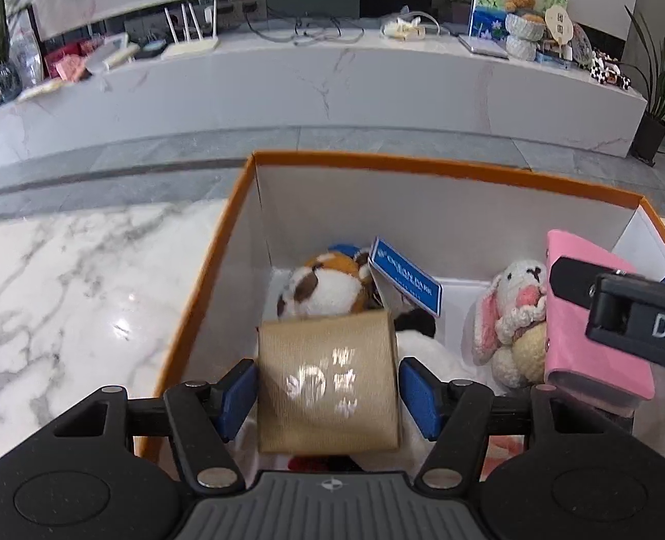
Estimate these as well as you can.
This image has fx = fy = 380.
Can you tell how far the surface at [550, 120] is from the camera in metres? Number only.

1.166

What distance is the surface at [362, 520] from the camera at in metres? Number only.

0.050

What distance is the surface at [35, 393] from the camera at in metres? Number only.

0.226

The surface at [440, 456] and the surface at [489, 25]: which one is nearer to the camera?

surface at [440, 456]

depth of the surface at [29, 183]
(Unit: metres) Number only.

1.121

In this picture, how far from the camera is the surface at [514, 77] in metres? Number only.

1.065

